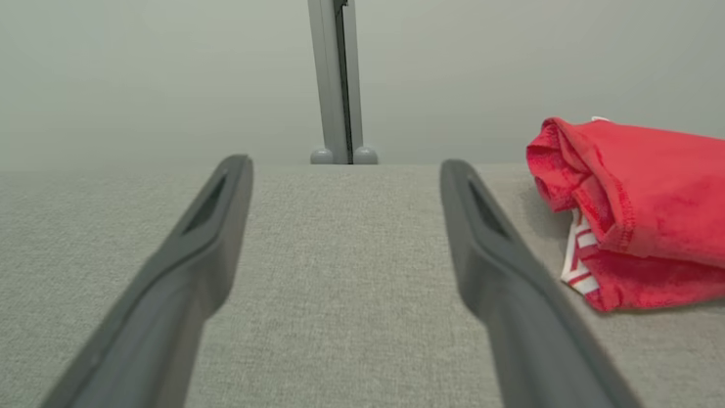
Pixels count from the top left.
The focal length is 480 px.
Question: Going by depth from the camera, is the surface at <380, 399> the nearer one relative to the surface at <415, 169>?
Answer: Yes.

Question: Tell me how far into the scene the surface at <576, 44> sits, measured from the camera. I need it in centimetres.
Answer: 66.0

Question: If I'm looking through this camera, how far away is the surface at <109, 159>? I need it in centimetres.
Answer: 85.0

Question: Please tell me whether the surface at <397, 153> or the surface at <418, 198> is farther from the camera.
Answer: surface at <397, 153>

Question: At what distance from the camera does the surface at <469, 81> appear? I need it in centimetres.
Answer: 70.7

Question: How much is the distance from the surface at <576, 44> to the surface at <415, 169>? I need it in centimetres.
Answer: 36.4

